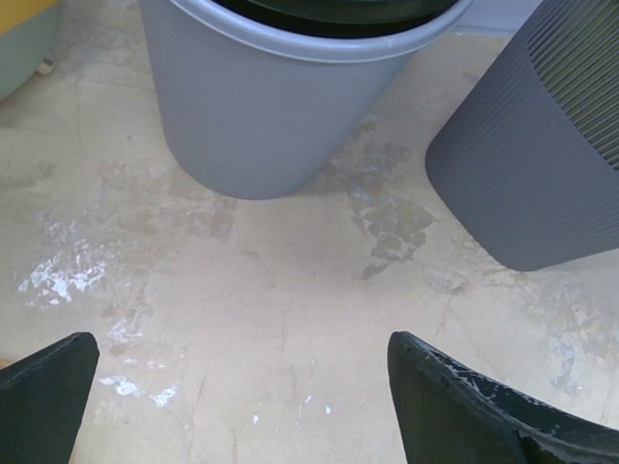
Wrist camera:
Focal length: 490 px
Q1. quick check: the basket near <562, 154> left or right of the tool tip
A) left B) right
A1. B)

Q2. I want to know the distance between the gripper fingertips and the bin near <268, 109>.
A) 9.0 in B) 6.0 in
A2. A)

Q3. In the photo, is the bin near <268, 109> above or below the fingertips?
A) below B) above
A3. B)

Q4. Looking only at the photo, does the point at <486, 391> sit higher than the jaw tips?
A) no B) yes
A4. A)

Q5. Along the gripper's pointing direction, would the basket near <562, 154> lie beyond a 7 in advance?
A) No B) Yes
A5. B)

